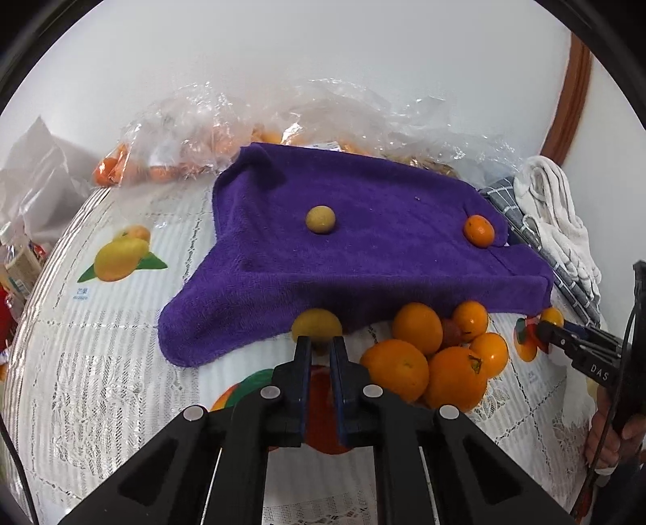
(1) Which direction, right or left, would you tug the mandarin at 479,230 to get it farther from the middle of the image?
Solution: right
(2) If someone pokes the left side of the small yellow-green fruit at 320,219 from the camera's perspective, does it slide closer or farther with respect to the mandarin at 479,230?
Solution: closer
